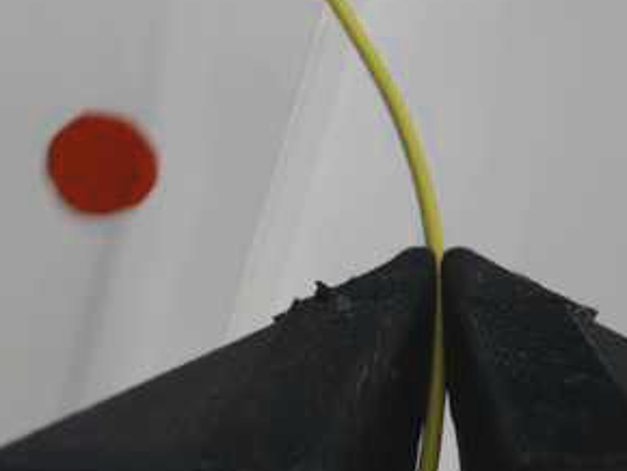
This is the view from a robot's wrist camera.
Tell me the distance between the camera and the surface at [474, 39]. Measure in cm. Round it. Just the number.
Answer: 25
Camera-to-surface at [312, 275] range? Measure in cm. Round it. Just the number.
Answer: 24
Depth to the surface at [124, 126], please. Measure in cm. Round it. Just the number.
Answer: 22
So how far away from us is the surface at [316, 400] in this picture? Measure in cm. Round it. Just the number.
Answer: 9
Guess how far the surface at [145, 303] is from the lens. Measure in cm. Round it. Just the number.
Answer: 21
From where this photo was taken, how far away is the surface at [78, 76]? Measure in cm. Round it. Just the number.
Answer: 22
